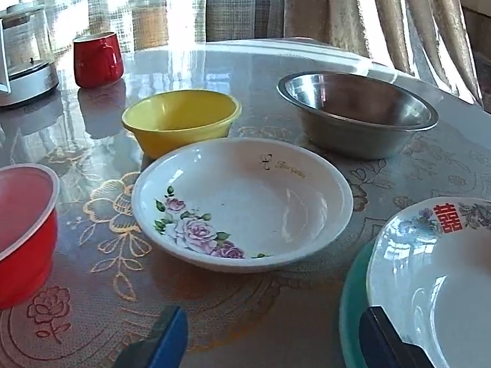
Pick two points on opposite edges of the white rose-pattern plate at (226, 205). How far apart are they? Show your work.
Physical size ≈ 14.6 cm
Edge pixels: (132, 205), (352, 205)
Size in pixels = 352 - 132 = 220 px
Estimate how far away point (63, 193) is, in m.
0.26
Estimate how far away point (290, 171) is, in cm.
28.1
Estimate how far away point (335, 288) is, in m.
0.20
